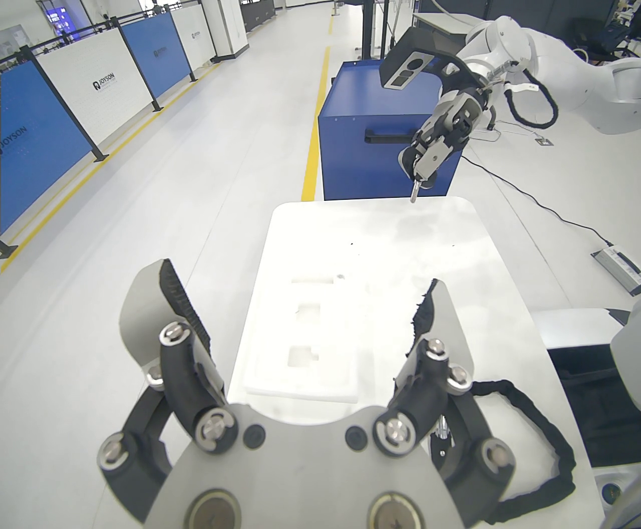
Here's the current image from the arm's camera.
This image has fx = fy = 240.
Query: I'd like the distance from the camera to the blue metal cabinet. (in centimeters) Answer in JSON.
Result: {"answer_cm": 65.2}
